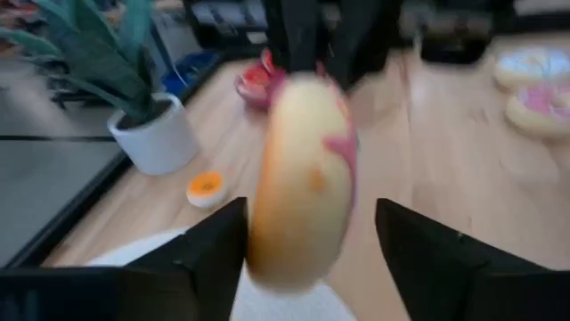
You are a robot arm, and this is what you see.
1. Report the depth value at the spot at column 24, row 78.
The camera is 284 cm from the spot at column 24, row 78.
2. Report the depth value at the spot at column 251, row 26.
The camera is 18 cm from the spot at column 251, row 26.
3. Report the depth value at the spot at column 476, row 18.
The camera is 15 cm from the spot at column 476, row 18.
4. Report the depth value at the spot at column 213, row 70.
The camera is 64 cm from the spot at column 213, row 70.
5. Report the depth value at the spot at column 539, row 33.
The camera is 49 cm from the spot at column 539, row 33.
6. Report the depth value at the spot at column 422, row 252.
The camera is 8 cm from the spot at column 422, row 252.
